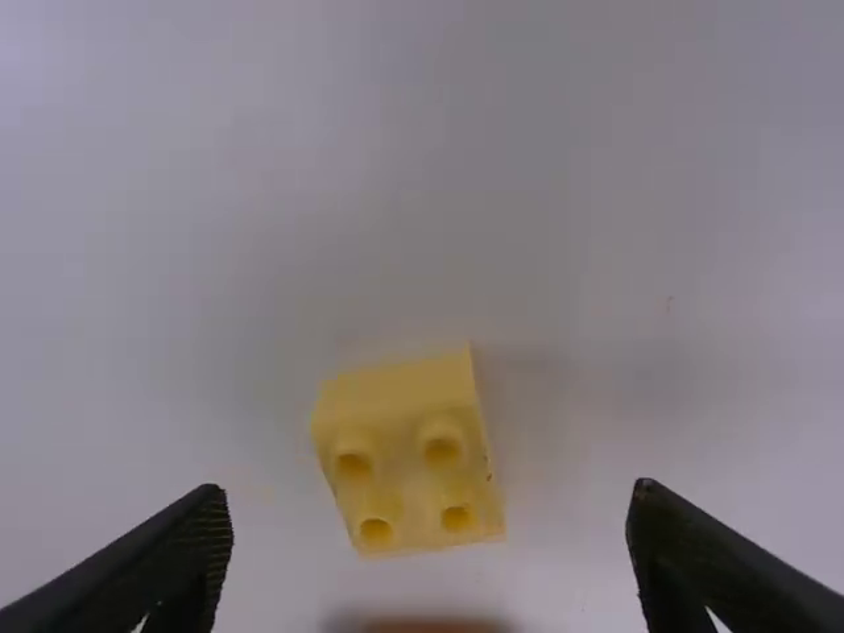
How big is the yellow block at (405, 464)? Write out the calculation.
Actual size ~ 3.7 cm
Edge pixels: (385, 365), (423, 548)
Size in pixels = sqrt((423 - 385)**2 + (548 - 365)**2) = 187 px
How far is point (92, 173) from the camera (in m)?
0.09
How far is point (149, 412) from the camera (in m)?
0.12
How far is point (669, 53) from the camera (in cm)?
8.2
